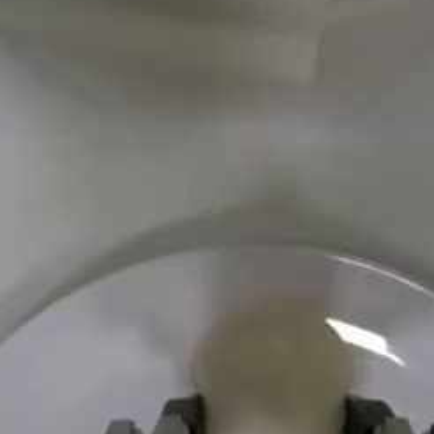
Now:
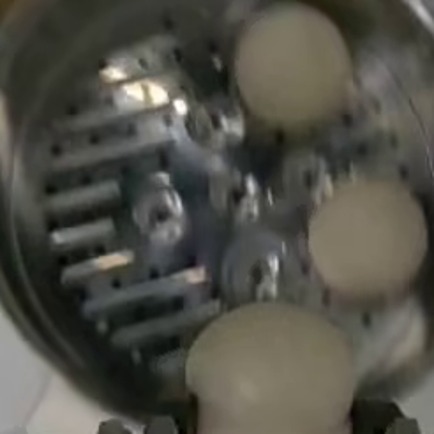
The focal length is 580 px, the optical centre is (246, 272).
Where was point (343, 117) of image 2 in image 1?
out of view
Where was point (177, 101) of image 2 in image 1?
out of view
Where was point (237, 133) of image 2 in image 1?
out of view
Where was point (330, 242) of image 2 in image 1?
out of view
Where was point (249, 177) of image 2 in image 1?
out of view
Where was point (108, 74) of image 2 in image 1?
out of view
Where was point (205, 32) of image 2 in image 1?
out of view
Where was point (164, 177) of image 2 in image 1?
out of view
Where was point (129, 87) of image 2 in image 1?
out of view
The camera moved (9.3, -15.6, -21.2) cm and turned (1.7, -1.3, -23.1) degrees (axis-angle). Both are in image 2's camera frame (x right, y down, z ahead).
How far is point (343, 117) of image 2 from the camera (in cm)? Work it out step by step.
Match in image 1: out of view, so can't triangulate
Estimated depth ≈ 39.6 cm
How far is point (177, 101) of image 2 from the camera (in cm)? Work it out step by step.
Match in image 1: out of view, so can't triangulate
Estimated depth ≈ 38.3 cm
